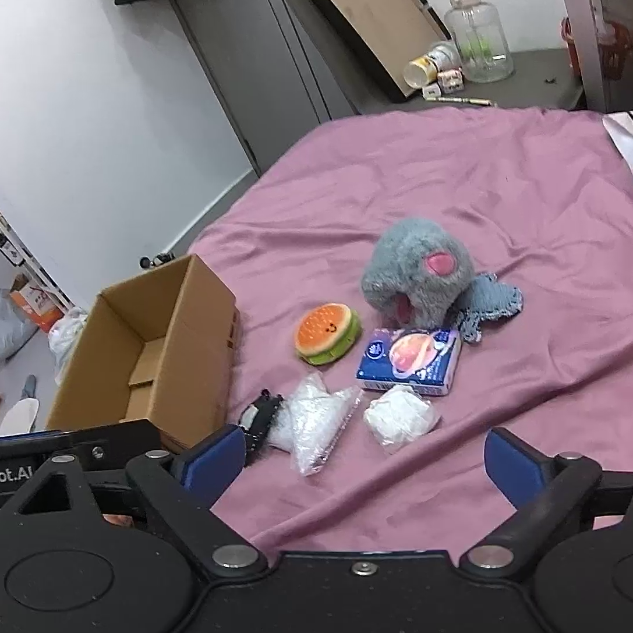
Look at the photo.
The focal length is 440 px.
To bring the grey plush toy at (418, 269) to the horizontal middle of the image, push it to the left.
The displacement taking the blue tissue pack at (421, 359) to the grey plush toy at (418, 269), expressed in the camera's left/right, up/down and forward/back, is 0.2 in to the left, 2.5 in up and 0.5 in back.
